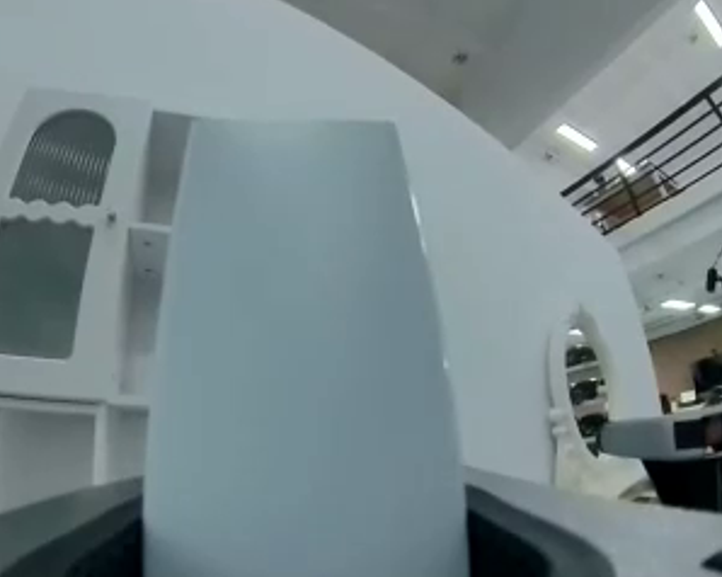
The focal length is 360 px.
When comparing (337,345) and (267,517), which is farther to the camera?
(337,345)

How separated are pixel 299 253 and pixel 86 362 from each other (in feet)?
1.84

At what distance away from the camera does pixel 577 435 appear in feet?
4.17

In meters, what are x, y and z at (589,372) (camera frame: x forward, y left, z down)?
(1.540, -1.046, 0.370)

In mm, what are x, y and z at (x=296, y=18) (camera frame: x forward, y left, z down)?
(1581, 284, -1363)

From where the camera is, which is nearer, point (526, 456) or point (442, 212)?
point (526, 456)

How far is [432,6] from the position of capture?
357.4cm

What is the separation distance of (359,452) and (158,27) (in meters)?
1.67

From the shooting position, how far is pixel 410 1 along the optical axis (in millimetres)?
3493

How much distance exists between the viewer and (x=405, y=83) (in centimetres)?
176.3

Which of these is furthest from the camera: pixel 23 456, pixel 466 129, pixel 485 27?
pixel 485 27

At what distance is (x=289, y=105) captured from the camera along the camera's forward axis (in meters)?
1.26

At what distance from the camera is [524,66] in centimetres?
409.6

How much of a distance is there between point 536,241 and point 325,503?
1866 mm

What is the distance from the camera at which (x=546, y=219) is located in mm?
1869

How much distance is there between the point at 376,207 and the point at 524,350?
1.41 meters

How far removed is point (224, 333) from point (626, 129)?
20.761 ft

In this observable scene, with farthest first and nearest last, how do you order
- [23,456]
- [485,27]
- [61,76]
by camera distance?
[485,27], [61,76], [23,456]

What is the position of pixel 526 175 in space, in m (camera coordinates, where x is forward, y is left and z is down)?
(1.975, -0.943, -0.631)

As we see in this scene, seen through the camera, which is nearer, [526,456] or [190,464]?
[190,464]

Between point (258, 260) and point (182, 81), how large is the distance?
1325 mm

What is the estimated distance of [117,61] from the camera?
96.6 cm

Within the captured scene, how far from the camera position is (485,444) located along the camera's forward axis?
1082 mm
